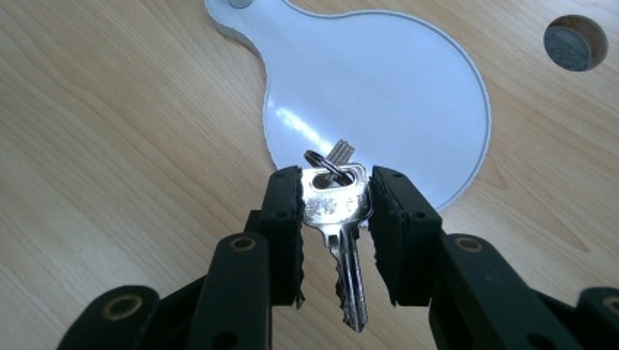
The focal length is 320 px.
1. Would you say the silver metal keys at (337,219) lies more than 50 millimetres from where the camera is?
Yes
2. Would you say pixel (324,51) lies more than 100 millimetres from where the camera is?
Yes
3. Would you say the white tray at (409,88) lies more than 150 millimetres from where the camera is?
Yes
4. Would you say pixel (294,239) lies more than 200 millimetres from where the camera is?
No
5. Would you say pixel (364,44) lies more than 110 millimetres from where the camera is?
Yes
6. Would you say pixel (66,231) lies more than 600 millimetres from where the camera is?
No
